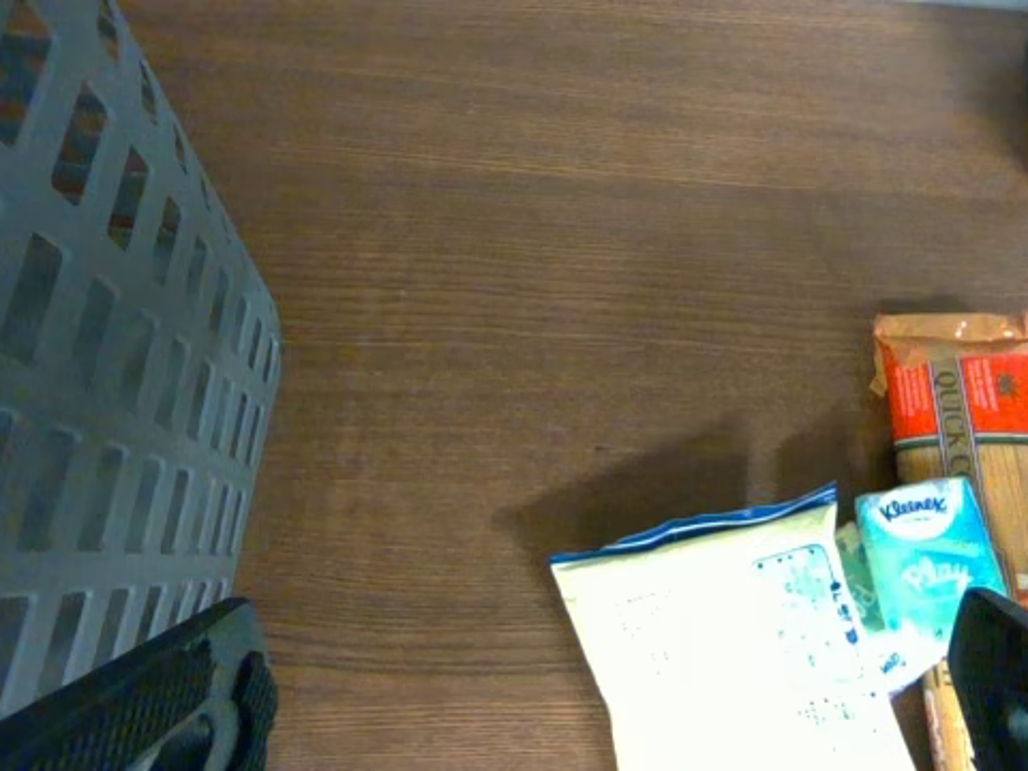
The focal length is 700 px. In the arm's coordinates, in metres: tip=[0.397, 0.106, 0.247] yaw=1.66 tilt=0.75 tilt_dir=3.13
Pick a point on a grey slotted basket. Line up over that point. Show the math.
Grey slotted basket: pixel (103, 330)
Spot straight below the gripper: (562, 604)
Error right in the image ≈ -0.130 m
Error up in the image ≈ 0.072 m
Image right, in the arm's axes = (cos(yaw), sin(yaw)) = (cos(1.66), sin(1.66)) = (-0.089, 0.996)
Image up, in the arm's axes = (-sin(yaw), cos(yaw)) = (-0.996, -0.089)
Move = error right * image right + error up * image up = -0.130 * (-0.089, 0.996) + 0.072 * (-0.996, -0.089) = (-0.060, -0.136) m
New position = tip + move = (0.397, 0.106) + (-0.060, -0.136) = (0.337, -0.030) m
Distance to move = sqrt((-0.060)^2 + (-0.136)^2) = 0.149 m
Lined up to begin with (within 0.02 m)? 0.149 >= 0.02, so no
